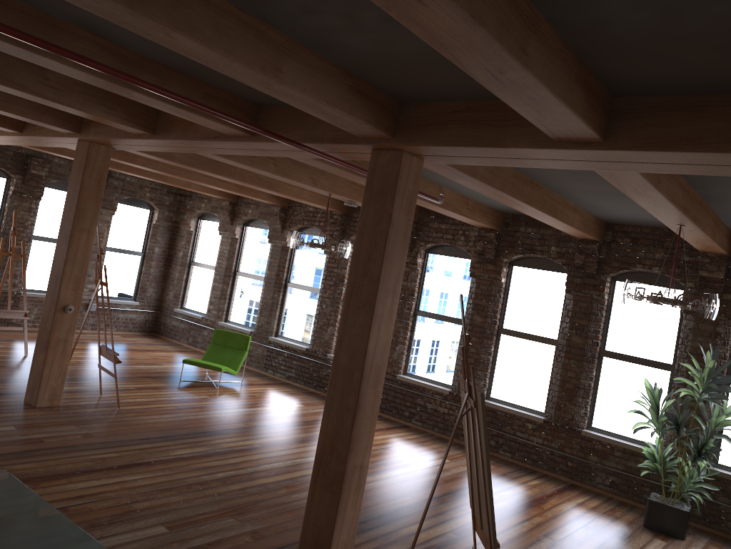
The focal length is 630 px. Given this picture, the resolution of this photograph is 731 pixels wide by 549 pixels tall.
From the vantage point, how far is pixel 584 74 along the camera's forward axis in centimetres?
319

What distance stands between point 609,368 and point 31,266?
33.2 feet

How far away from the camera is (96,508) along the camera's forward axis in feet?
16.0

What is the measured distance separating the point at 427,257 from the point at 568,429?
11.0ft

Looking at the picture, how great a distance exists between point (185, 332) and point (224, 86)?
30.3 ft

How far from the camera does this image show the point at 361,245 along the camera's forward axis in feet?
15.3

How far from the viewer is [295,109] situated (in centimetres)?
511

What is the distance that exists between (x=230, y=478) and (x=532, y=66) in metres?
4.91

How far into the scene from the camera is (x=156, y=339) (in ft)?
43.6

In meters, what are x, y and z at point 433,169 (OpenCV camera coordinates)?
(0.57, -0.64, 5.31)

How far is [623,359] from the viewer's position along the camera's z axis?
813cm

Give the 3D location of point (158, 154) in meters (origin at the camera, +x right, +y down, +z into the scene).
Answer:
(-2.61, -1.14, 7.97)

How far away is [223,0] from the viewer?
3195 millimetres

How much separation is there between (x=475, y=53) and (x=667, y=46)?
92 cm

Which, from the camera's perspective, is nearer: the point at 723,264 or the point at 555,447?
the point at 723,264

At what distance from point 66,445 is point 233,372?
159 inches

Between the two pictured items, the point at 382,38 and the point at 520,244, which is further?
the point at 520,244

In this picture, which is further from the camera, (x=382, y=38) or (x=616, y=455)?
(x=616, y=455)

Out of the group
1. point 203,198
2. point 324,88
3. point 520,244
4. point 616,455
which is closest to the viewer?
point 324,88

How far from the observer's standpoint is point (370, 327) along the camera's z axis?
4501mm

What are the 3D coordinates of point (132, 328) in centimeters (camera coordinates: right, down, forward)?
(-495, 177, 1343)

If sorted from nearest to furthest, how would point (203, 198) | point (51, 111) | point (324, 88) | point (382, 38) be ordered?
1. point (382, 38)
2. point (324, 88)
3. point (51, 111)
4. point (203, 198)

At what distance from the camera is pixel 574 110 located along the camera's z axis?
314 centimetres
